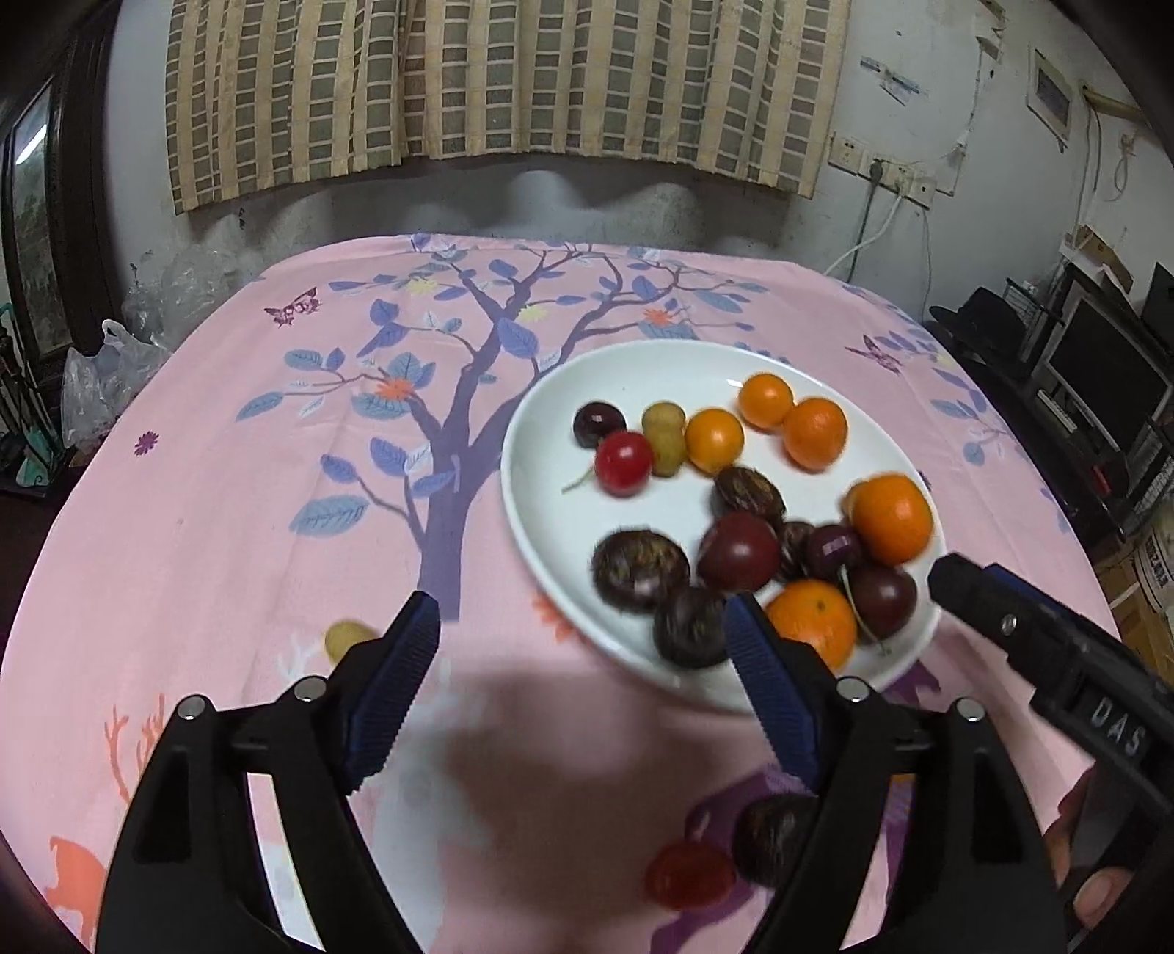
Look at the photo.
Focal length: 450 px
For my depth test, please say which of the red round fruit and the big mandarin is the farther object. Answer in a sentence.
Answer:
The more distant is the red round fruit.
0.048 meters wide hole, the red round fruit pass or not
Answer:
Yes.
Guess how far the white plate is from the lens. A rough figure will do. Tell me briefly.
Answer:
Roughly 0.22 meters.
Judging from the image, how far is the white plate located at (551, 514) from the big mandarin located at (892, 518)? A rough figure will do. Tell me briefly.
Answer:
Approximately 0.16 meters.
